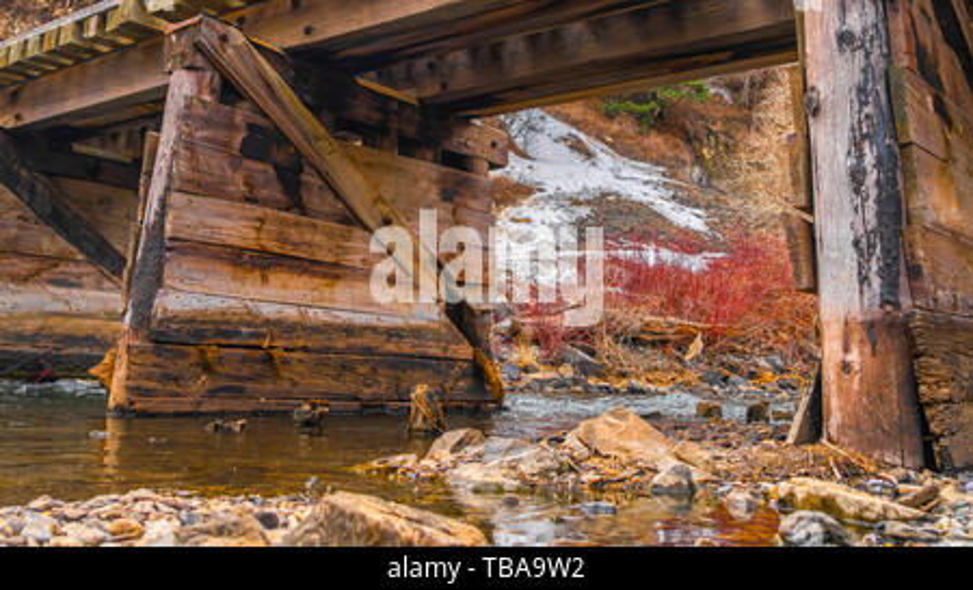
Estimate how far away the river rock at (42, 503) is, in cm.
197.4
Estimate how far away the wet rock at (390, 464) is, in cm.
292.4
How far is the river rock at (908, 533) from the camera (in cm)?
181.5
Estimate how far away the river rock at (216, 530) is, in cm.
158.8
